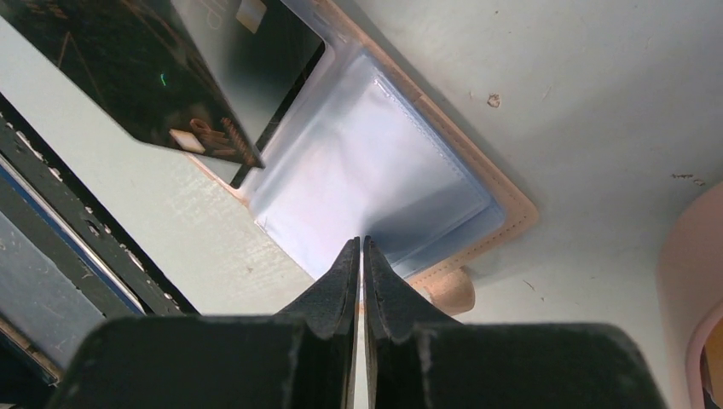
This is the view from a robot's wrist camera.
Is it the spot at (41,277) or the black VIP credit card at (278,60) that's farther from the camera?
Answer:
spot at (41,277)
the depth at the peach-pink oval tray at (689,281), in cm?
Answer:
8.7
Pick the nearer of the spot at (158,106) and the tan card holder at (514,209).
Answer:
spot at (158,106)
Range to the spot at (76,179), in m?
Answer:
0.241
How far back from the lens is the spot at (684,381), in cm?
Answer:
8.8
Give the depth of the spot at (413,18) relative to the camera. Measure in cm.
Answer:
11.0
